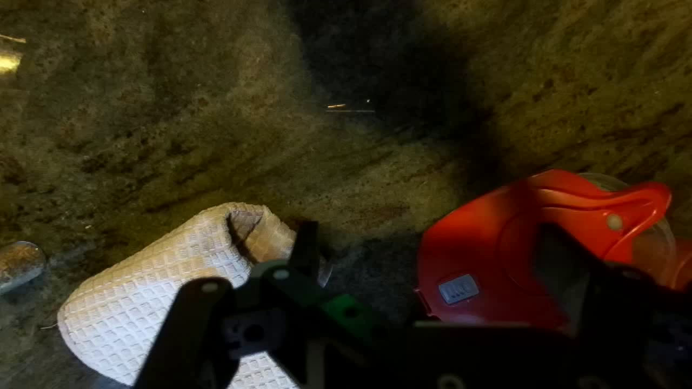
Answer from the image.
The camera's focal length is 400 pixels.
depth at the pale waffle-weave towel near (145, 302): 38.8cm
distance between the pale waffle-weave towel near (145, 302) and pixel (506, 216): 35.4cm
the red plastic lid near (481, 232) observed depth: 36.9cm
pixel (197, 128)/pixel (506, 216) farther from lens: Pixel (197, 128)
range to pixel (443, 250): 38.2cm
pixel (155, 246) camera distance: 38.5cm
